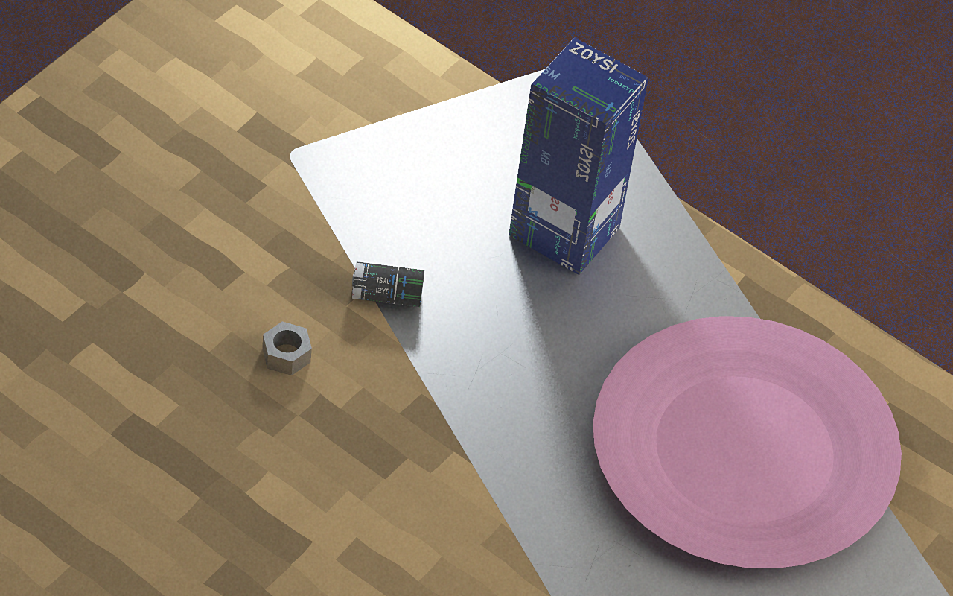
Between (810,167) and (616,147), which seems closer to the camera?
(616,147)

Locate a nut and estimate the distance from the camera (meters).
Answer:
(288, 337), 2.740 meters

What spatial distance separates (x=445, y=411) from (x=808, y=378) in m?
0.322

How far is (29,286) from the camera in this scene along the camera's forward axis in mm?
2762

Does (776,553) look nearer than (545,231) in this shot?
Yes

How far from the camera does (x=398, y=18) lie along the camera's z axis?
300.2 centimetres

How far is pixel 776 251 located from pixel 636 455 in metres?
1.359

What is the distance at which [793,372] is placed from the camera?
9.071ft

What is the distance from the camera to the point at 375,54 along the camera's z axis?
297.0 centimetres

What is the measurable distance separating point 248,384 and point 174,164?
25.8 cm

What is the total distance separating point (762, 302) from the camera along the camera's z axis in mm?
2823

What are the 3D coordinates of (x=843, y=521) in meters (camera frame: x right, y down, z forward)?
(0.311, 0.189, 2.664)

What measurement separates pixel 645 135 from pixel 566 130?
1428mm

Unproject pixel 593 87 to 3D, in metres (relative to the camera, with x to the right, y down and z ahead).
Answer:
(0.100, -0.180, 2.690)

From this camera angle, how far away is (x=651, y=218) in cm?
287.3

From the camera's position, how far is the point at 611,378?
8.965 feet

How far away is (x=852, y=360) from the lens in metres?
2.791

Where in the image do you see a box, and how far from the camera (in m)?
[577,155], 2.714 m

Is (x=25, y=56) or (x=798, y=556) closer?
(x=798, y=556)
